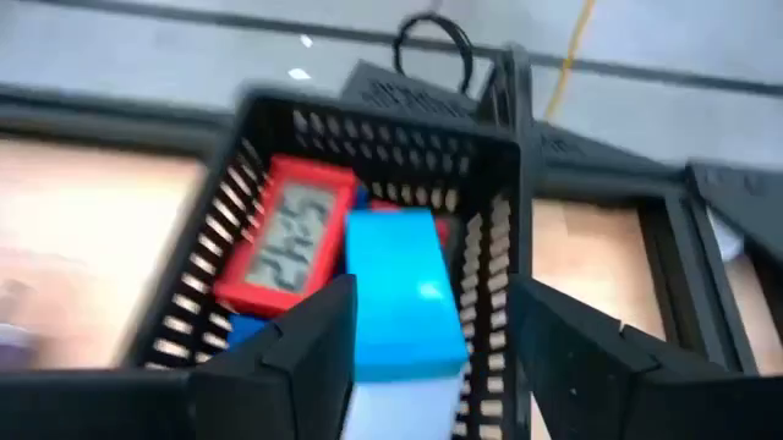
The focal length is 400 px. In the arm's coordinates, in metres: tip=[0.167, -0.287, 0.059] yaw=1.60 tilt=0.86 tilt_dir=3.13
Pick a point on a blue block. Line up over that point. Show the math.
Blue block: at (409, 329)
Where the gripper would land: (418, 323)
Gap right in the image ≈ -0.004 m
Gap up in the image ≈ -0.002 m
Image right, in the arm's axes = (cos(yaw), sin(yaw)) = (cos(1.60), sin(1.60)) = (-0.029, 1.000)
Image up, in the arm's axes = (-sin(yaw), cos(yaw)) = (-1.000, -0.029)
Move = gap right × image right + gap up × image up = -0.004 × (-0.029, 1.000) + (-0.002) × (-1.000, -0.029) = (0.002, -0.004) m
Goal = tip + move = (0.167, -0.287) + (0.002, -0.004) = (0.169, -0.291) m
Length of the move = √(0.002² + (-0.004)²) = 0.004 m
Lined up already (within 0.02 m)? 0.004 < 0.02, so yes
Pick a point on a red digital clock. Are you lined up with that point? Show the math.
Red digital clock: at (282, 264)
Where the gripper would land: (418, 323)
Gap right in the image ≈ -0.050 m
Gap up in the image ≈ 0.020 m
Image right, in the arm's axes = (cos(yaw), sin(yaw)) = (cos(1.60), sin(1.60)) = (-0.029, 1.000)
Image up, in the arm's axes = (-sin(yaw), cos(yaw)) = (-1.000, -0.029)
Move = gap right × image right + gap up × image up = -0.050 × (-0.029, 1.000) + 0.020 × (-1.000, -0.029) = (-0.019, -0.051) m
Goal = tip + move = (0.167, -0.287) + (-0.019, -0.051) = (0.148, -0.338) m
Length of the move = √((-0.019)² + (-0.051)²) = 0.054 m
Lined up (within 0.02 m)? 0.054 ≥ 0.02, so no
